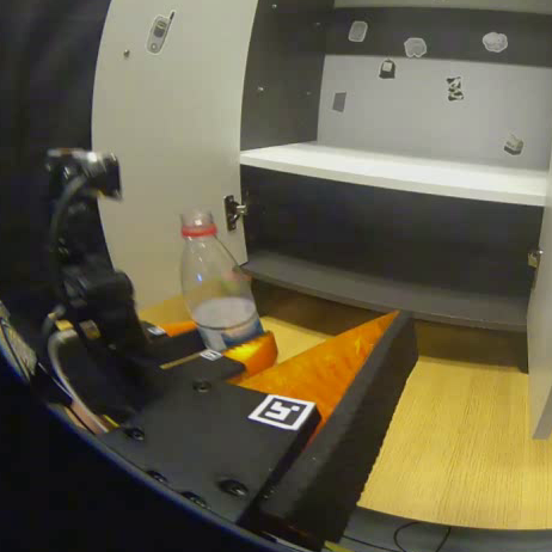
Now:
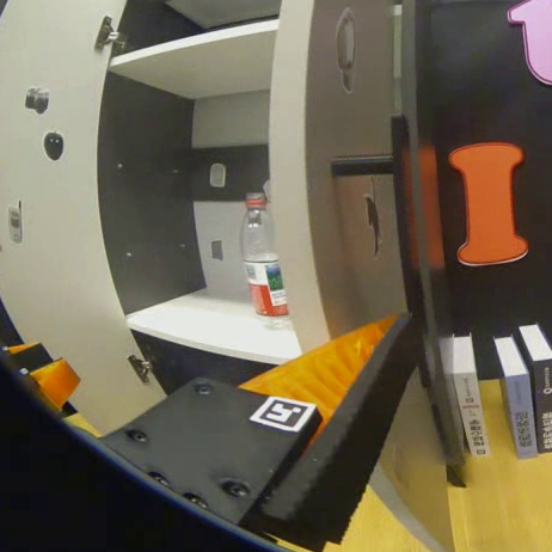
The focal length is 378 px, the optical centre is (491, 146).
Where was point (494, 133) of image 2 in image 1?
out of view
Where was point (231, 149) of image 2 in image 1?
[379, 12]
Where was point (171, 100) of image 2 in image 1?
out of view
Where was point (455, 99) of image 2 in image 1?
out of view
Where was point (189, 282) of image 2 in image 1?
[302, 131]
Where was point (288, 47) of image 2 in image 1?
out of view
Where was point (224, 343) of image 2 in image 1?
[357, 169]
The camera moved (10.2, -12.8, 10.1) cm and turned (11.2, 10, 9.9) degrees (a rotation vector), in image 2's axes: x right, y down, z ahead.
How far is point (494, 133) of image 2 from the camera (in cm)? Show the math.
Match in image 1: out of view, so can't triangulate
Estimated depth ≈ 83.0 cm
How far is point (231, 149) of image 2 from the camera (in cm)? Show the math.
Match in image 1: (379, 12)
Lens distortion: too large to triangulate
Estimated depth ≈ 59.9 cm
